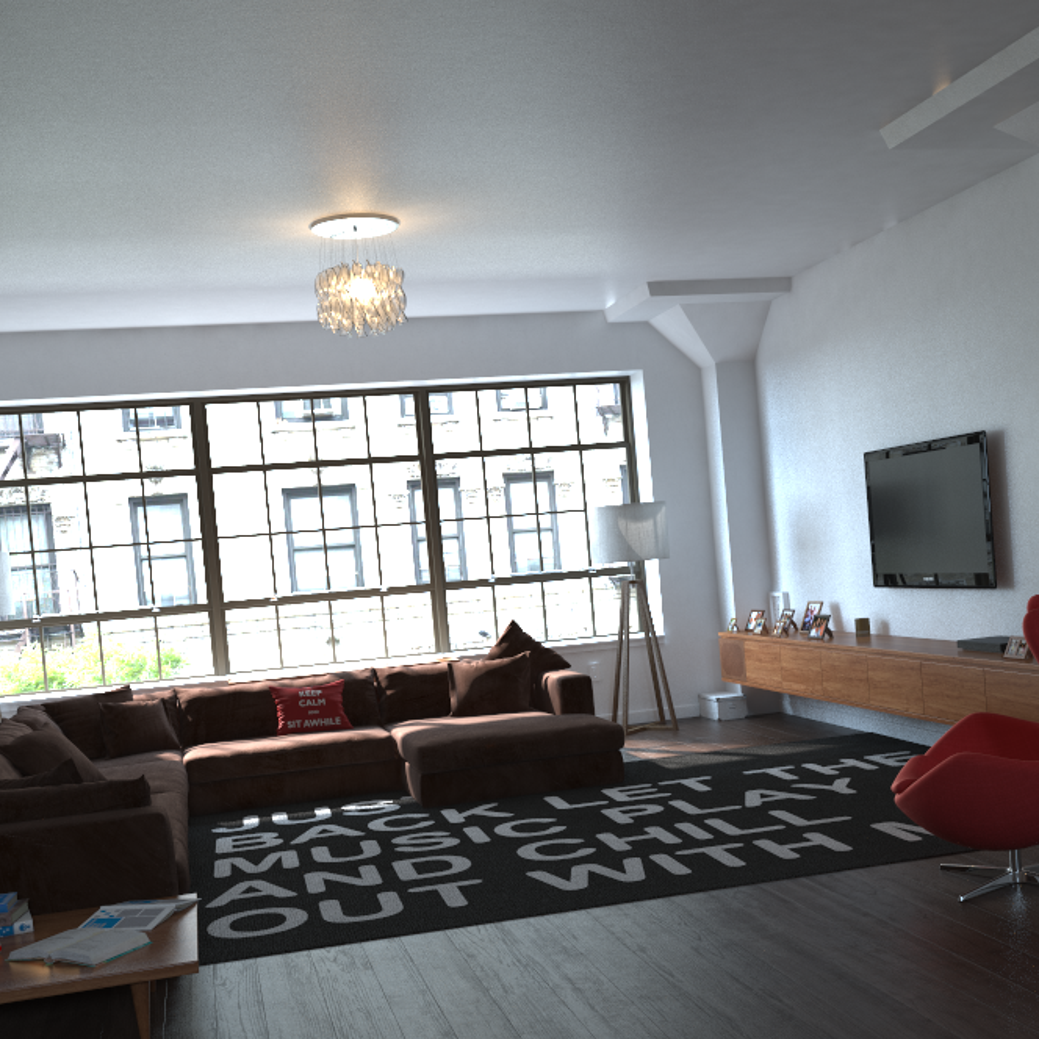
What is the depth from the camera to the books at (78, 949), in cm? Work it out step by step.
Edges: (8, 959), (149, 940)
Real size parallel to the image plane ≈ 41.0 cm
Apparent size = √((149 - 8)² + (959 - 940)²) = 142 px
Focal length ≈ 1390 px
Distance = focal length × real size / apparent size = 1390 × 41.0 / 142 = 401.3 cm
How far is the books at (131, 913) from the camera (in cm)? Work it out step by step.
Edges: (83, 922), (191, 907)
Real size parallel to the image plane ≈ 34.5 cm
Apparent size = √((191 - 83)² + (922 - 907)²) = 109 px
Distance = focal length × real size / apparent size = 1390 × 34.5 / 109 = 440.0 cm
